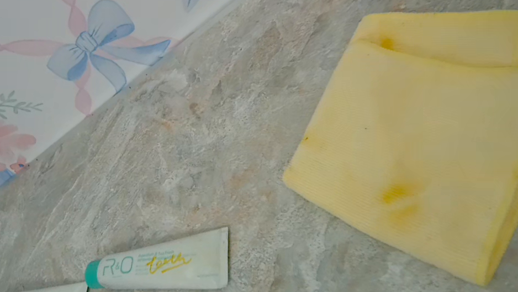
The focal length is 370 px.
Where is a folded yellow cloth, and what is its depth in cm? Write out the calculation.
Location: (434, 138)
Endpoints: (381, 240), (492, 11)
Size in the image = √((492 − 381)² + (240 − 11)²) = 254 px
True size ≈ 19.0 cm
Distance = focal length × true size / size in the image = 370 × 19.0 / 254 = 27.7 cm
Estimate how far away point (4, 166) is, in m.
0.639
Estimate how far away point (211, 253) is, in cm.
34.6
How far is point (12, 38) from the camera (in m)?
0.494
